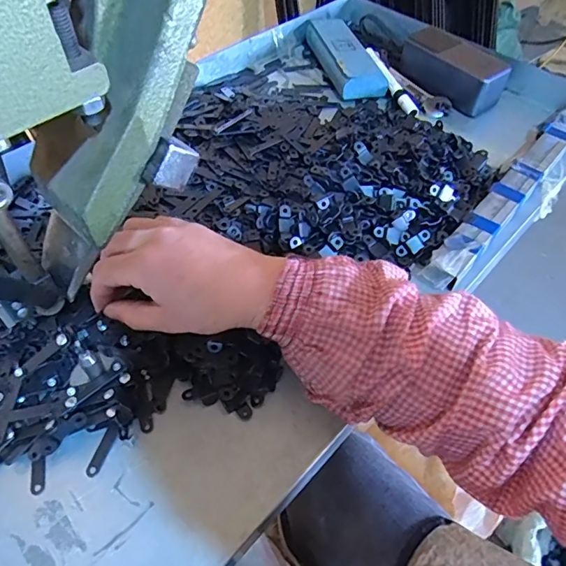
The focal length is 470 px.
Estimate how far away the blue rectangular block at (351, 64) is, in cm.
61.9
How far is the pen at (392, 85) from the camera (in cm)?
59.4
